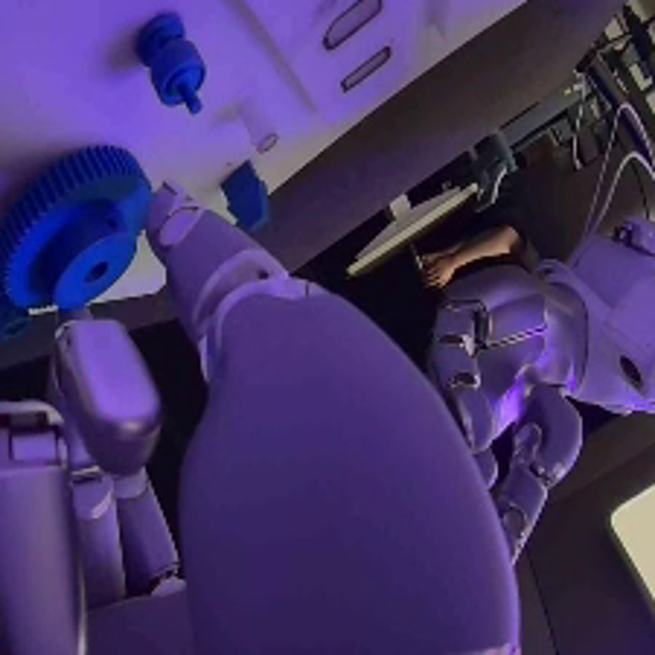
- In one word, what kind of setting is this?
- Lab
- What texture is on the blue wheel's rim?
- Its rim is lined with evenly spaced ridges or teeth.
- What's the camera's distance to the spot near [59, 234], in cm? Round it. Answer in a sentence.
- The distance between the lens and the spot near [59, 234] is 10 cm.
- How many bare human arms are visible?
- Just one
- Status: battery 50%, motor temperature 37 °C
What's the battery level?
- 50%
